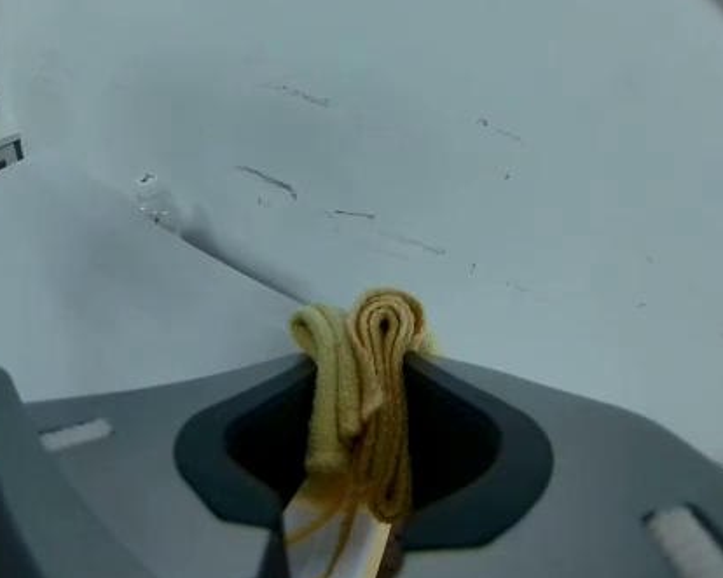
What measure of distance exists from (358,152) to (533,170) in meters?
0.153

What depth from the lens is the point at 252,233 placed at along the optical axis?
309mm

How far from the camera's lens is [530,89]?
0.141m

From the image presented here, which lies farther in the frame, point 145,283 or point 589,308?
point 145,283

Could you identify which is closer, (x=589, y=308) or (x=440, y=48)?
(x=440, y=48)

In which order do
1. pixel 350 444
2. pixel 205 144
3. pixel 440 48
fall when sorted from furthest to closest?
pixel 205 144, pixel 440 48, pixel 350 444

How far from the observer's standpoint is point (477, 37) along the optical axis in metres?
0.127

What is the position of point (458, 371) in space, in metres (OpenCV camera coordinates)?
(0.035, 0.031, 0.095)

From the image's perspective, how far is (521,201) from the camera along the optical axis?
0.200 metres

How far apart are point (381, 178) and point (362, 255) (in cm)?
9.0

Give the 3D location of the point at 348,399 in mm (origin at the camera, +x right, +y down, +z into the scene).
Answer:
(-5, 40, 95)

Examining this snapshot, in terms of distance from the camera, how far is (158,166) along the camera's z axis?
0.940 ft

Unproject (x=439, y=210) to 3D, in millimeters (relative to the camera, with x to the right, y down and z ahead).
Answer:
(72, -70, 227)

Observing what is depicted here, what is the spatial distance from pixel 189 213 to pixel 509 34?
16.41 inches

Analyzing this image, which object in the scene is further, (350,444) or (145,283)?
(145,283)

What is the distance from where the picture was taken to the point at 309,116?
20.1cm

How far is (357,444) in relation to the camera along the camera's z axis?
0.097 metres

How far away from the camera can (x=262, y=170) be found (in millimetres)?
249

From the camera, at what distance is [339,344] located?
10.1cm

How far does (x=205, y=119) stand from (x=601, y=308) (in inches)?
19.59

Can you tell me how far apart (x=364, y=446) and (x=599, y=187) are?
259 mm

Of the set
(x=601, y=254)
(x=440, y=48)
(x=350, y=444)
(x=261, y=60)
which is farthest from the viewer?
(x=601, y=254)

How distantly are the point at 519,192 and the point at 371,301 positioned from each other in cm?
18.3
